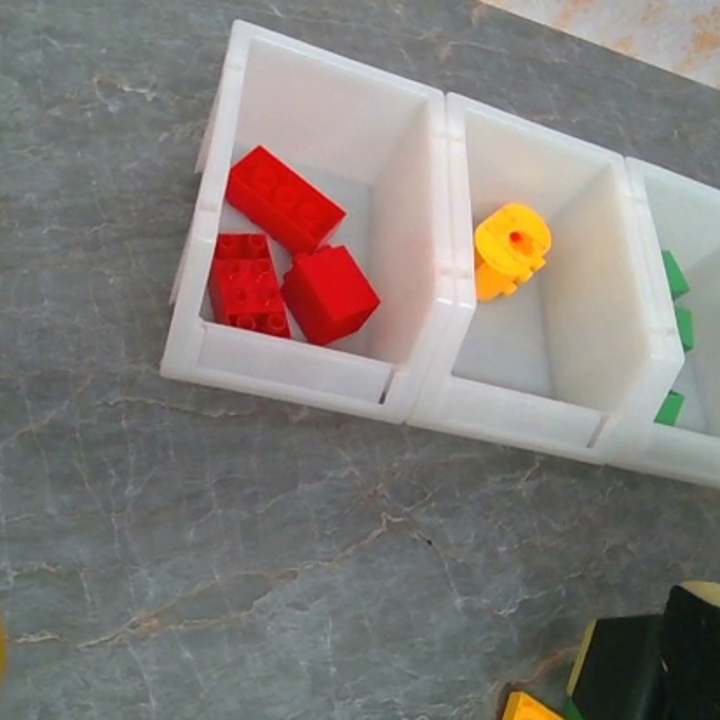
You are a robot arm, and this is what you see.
If this photo were flipped vertically, top to bottom, would the red lego at column 269, row 190 be on the right or left side of the orange lego at column 513, row 239?
left

When the wrist drifts right in the image from above the orange lego at column 513, row 239, is it going toward or away from the red lego at column 269, row 190?
away from

